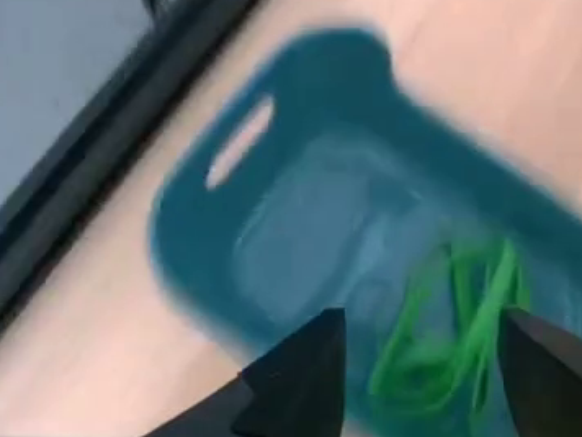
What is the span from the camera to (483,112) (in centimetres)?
21.6

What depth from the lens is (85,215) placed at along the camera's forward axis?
21.3 centimetres

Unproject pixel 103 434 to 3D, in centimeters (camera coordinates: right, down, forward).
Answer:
(-6.5, 7.6, 19.4)

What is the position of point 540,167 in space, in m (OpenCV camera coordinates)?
(0.104, -0.021, 0.209)

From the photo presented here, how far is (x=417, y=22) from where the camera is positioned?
228mm

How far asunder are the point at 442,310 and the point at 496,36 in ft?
0.405

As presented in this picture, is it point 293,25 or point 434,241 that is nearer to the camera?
point 434,241

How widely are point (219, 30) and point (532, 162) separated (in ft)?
0.447

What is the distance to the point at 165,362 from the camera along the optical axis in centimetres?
19.9

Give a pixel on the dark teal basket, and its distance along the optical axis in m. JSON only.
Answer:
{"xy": [259, 193], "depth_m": 0.199}

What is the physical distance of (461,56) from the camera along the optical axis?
0.223 metres

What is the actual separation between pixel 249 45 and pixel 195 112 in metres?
0.037

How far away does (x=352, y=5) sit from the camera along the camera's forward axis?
232mm

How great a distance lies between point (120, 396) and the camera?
19.6 cm

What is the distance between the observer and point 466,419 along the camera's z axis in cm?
17.6

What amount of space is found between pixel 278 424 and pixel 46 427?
0.165 meters

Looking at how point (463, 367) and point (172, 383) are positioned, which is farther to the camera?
point (172, 383)

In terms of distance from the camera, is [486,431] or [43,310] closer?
[486,431]
